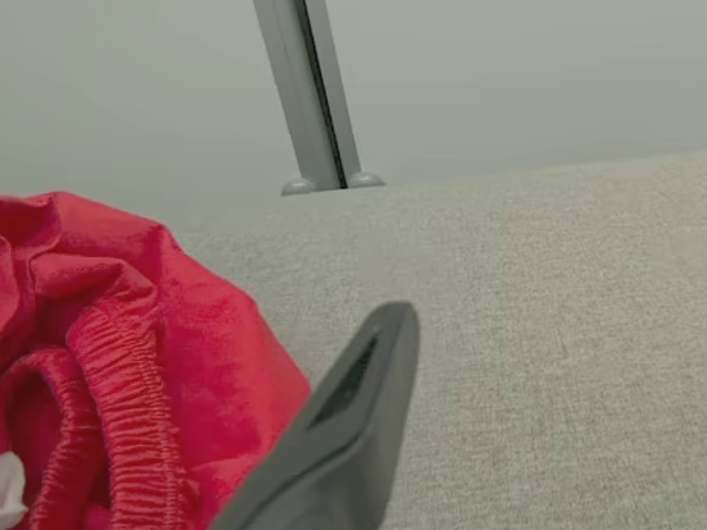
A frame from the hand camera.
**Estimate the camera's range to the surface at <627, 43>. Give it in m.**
0.743 m

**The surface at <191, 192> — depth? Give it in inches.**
35.0 in

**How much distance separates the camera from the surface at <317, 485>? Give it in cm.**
8.3 cm

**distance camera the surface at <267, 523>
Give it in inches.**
3.1 in

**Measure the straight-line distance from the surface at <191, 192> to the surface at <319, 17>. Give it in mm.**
243 mm

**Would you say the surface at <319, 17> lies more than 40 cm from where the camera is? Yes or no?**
Yes

